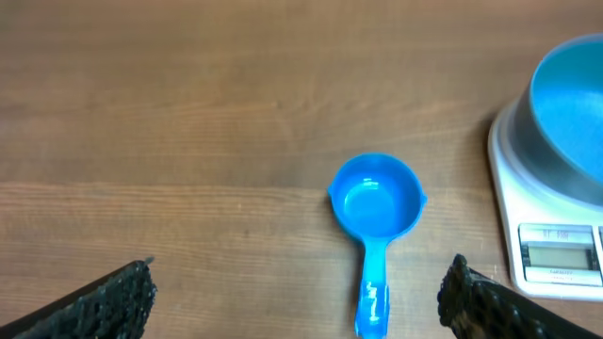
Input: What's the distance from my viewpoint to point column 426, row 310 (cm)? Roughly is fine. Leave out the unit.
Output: 29
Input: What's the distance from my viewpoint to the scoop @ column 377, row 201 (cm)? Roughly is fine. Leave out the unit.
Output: 34
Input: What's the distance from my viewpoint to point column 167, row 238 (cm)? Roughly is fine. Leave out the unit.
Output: 34
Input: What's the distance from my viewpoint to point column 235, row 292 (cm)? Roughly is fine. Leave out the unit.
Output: 31
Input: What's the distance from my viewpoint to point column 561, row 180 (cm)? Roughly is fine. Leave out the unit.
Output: 27
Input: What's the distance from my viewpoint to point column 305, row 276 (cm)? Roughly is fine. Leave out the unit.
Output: 31
